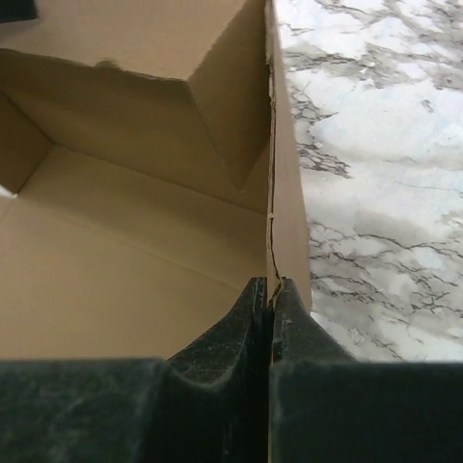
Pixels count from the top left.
Operator: If the hand keeps moving straight where it points, how far until the fingertips are level with the cardboard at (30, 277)? Reply in plain English.
Robot: 10.5 cm in the pointing direction.
Operator: Relative to my fingertips, how far to the side is the cardboard? Reply in plain English.
Robot: Something like 20.0 cm to the left.
